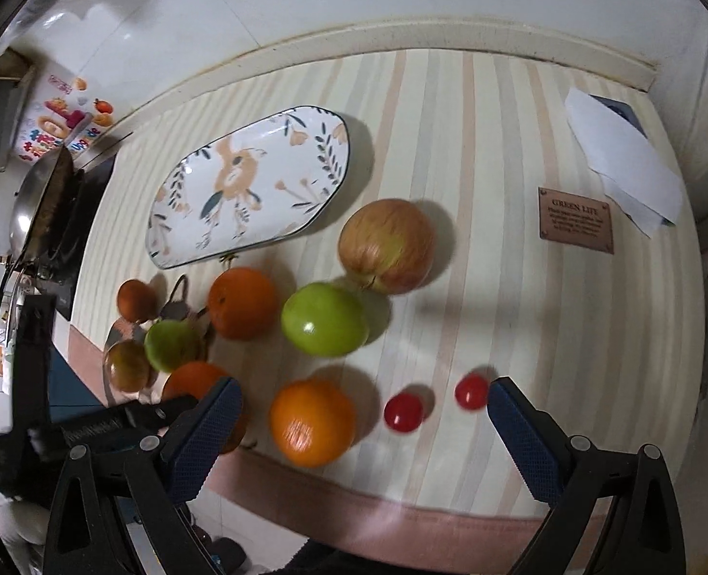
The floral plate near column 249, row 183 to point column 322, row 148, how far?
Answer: around 8.6 cm
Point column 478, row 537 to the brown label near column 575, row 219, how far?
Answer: around 27.3 cm
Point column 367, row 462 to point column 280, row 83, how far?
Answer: around 45.2 cm
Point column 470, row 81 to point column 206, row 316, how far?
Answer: around 37.5 cm
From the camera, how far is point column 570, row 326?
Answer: around 17.9 cm
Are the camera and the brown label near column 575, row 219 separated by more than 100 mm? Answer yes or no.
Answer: yes
